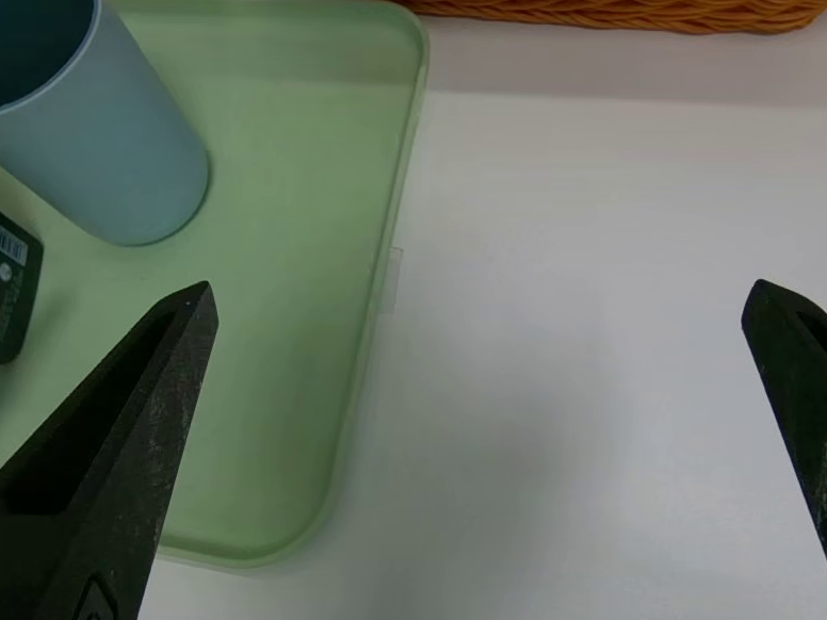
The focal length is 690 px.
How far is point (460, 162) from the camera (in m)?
0.31
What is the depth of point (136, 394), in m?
0.09
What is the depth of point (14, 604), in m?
0.06
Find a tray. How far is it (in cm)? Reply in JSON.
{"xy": [291, 71], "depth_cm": 34.3}
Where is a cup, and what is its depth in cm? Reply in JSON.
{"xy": [26, 69], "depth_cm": 27.5}
